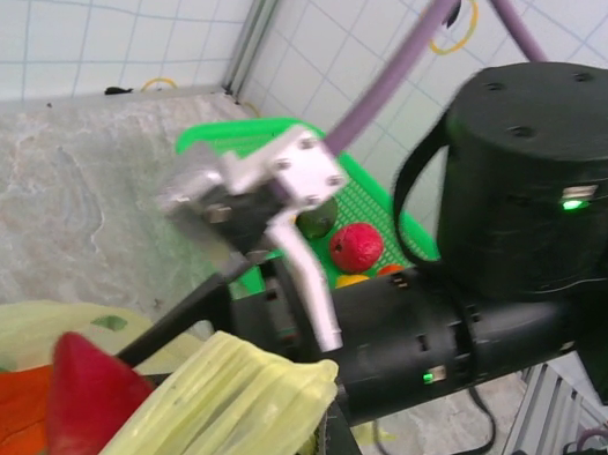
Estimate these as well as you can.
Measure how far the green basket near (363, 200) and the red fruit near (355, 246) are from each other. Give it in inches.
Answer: About 3.4 in, straight-line.
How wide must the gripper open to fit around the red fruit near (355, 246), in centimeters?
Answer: Maybe 7.1 cm.
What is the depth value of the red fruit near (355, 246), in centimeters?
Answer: Depth: 59.4 cm.
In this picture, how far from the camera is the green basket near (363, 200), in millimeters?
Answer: Roughly 646 mm.
